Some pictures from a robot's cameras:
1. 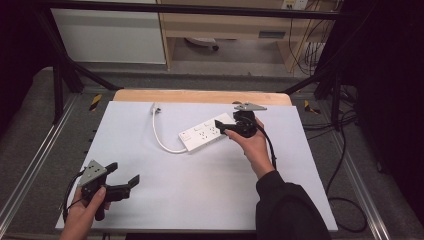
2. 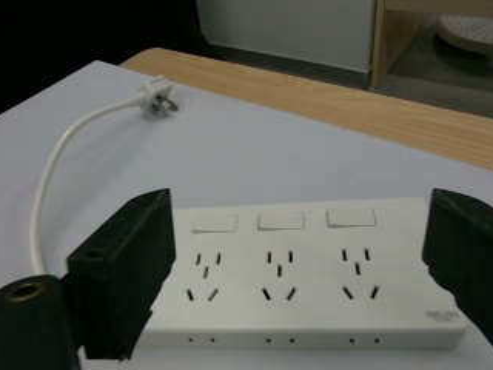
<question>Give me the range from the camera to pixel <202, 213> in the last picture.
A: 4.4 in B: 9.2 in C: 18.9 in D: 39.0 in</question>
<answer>B</answer>
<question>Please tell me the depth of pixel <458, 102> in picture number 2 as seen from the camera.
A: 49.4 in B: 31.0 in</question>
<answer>A</answer>
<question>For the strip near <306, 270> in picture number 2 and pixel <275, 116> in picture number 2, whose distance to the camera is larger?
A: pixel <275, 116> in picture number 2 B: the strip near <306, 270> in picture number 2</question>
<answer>A</answer>
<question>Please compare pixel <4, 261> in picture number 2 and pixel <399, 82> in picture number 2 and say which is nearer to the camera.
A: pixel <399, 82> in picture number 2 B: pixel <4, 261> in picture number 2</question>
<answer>B</answer>
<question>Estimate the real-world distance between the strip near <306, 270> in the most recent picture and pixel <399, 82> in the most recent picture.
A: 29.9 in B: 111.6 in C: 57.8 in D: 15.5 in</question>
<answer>C</answer>
